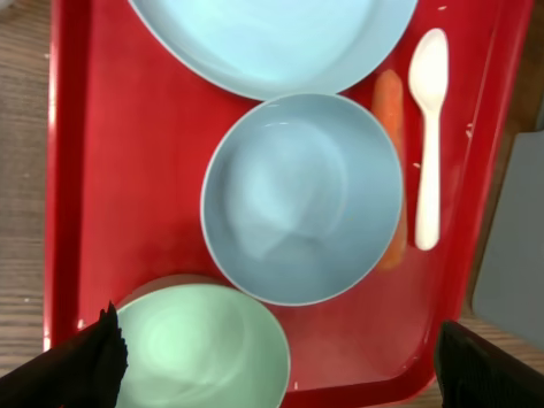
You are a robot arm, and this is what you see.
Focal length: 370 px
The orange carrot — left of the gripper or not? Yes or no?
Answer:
no
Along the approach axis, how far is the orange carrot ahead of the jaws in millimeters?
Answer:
179 millimeters
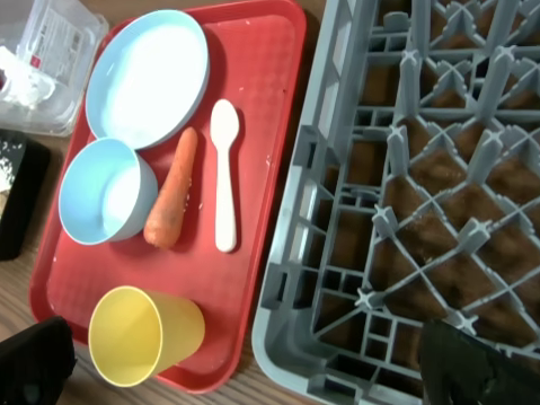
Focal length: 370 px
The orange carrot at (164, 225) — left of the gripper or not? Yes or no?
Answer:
yes
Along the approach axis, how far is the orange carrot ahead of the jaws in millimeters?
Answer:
247 millimeters
